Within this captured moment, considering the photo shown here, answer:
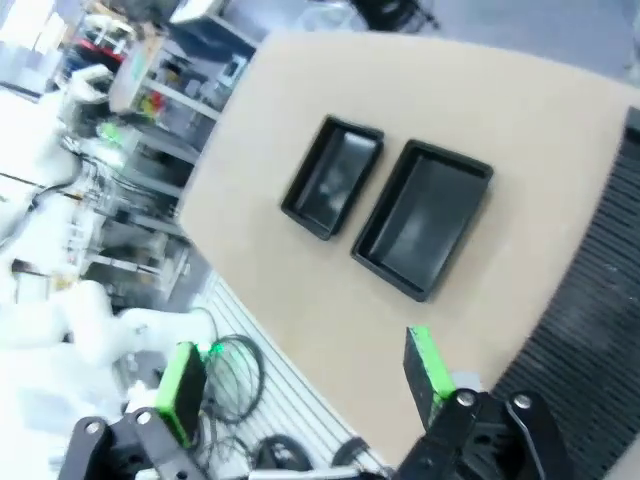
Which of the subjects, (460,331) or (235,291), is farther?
(235,291)

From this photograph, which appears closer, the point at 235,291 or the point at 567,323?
the point at 567,323

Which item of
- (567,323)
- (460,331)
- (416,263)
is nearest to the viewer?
(567,323)

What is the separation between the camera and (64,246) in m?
1.99

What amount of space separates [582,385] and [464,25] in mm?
1823

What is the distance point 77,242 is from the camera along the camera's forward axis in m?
2.08

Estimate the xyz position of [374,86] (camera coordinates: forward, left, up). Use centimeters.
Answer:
(59.1, -9.2, 28.4)

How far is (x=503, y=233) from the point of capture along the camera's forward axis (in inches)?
15.85

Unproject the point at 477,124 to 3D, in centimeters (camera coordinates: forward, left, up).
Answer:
(45.1, -21.5, 17.1)

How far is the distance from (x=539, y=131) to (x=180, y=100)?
2.23 meters

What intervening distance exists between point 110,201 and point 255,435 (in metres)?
1.99

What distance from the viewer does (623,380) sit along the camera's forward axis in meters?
0.26

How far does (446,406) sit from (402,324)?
0.39 metres

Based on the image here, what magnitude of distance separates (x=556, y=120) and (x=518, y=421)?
0.44 meters

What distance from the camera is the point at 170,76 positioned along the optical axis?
8.708 feet

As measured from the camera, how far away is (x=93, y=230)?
219.9 cm

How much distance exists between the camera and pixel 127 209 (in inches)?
92.38

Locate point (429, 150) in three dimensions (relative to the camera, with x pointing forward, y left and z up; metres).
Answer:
(0.466, -0.146, 0.132)

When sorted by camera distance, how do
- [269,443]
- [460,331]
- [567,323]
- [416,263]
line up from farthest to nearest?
1. [269,443]
2. [416,263]
3. [460,331]
4. [567,323]

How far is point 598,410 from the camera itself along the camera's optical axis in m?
0.27

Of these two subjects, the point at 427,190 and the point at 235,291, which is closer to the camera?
the point at 427,190

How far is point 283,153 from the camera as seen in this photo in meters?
0.71

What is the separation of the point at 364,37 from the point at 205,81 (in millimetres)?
2734
